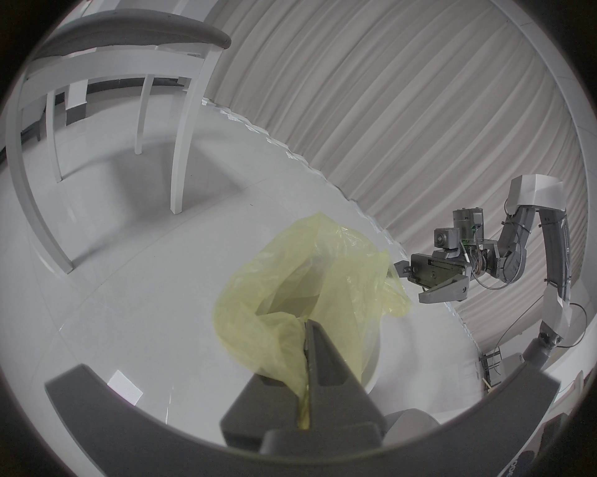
Q1. depth from camera for pixel 215,234
A1. The camera is 44.0cm from pixel 215,234.

Q2. depth from camera for pixel 424,352
A2. The camera is 64.2cm from pixel 424,352.

Q3. depth from camera for pixel 193,226
A3. The camera is 41.2cm from pixel 193,226.

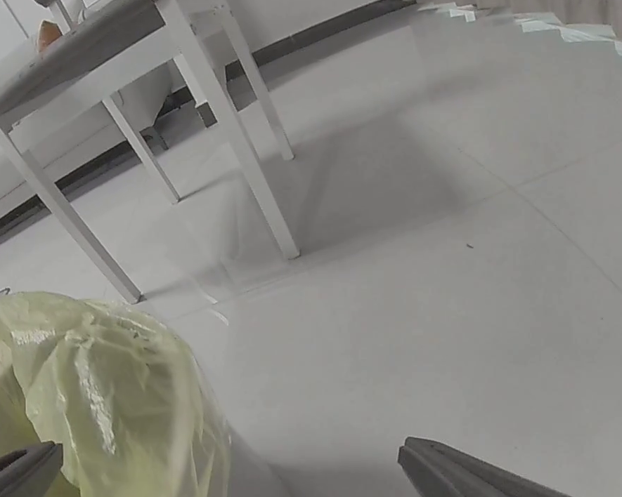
Q4. depth from camera for pixel 424,85
A4. The camera is 95.4cm from pixel 424,85.

Q5. depth from camera for pixel 332,178
A5. The camera is 74.6cm from pixel 332,178.

Q6. depth from camera for pixel 337,382
A6. The camera is 40.5cm from pixel 337,382.

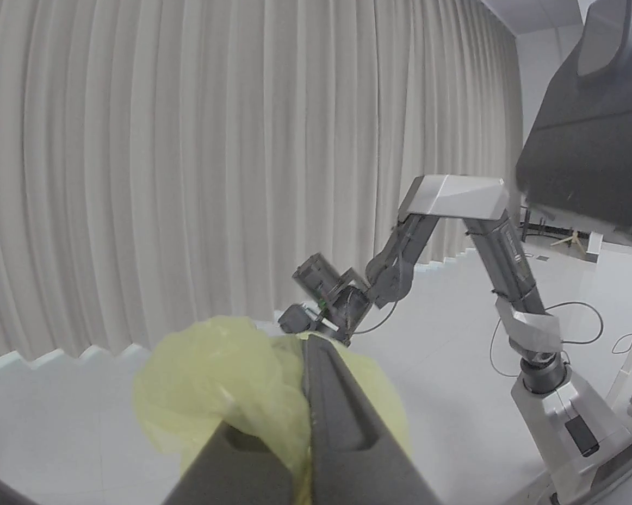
Q7. depth from camera for pixel 196,72
A7. The camera is 96.8cm from pixel 196,72.

Q8. depth from camera for pixel 98,12
A8. The camera is 65.4cm from pixel 98,12.

Q9. depth from camera for pixel 214,270
A9. The camera is 131.4cm from pixel 214,270.

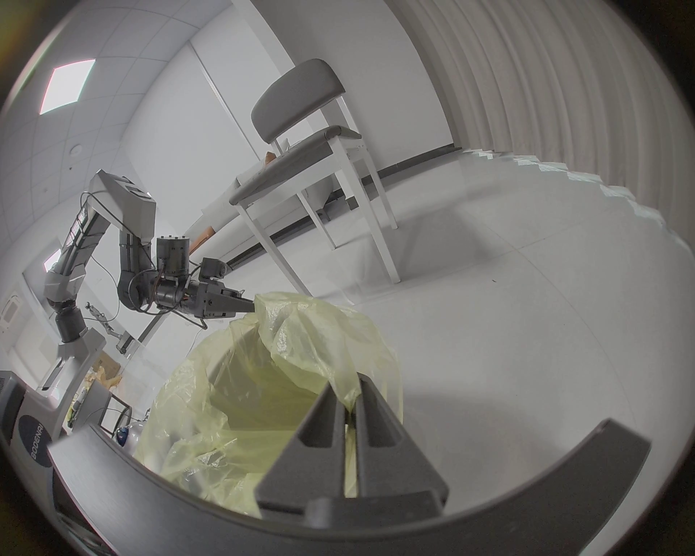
Q10. depth from camera for pixel 498,250
A10. The camera is 43.8cm from pixel 498,250.

Q11. depth from camera for pixel 306,270
A11. The camera is 92.2cm from pixel 306,270.

Q12. depth from camera for pixel 293,207
A12. The camera is 135.8cm from pixel 293,207.

